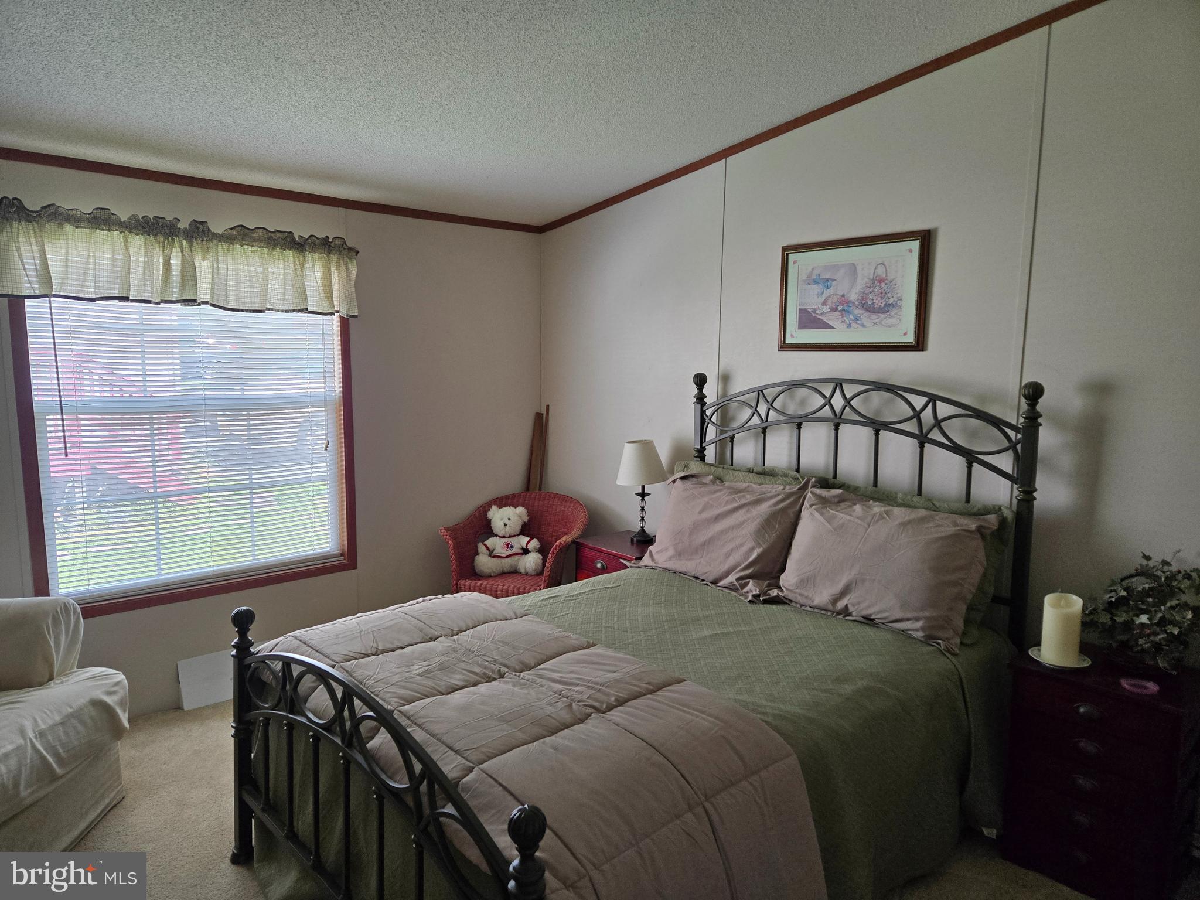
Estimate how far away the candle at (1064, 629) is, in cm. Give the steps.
Opposite edges: (1064, 592), (1059, 666)
Actual size ≈ 20.9 cm
Size in pixels = √((1064 − 1059)² + (666 − 592)²) = 74 px
Focal length ≈ 800 px
Depth = focal length × actual size ÷ size in pixels = 800 × 20.9 ÷ 74 = 225.9 cm
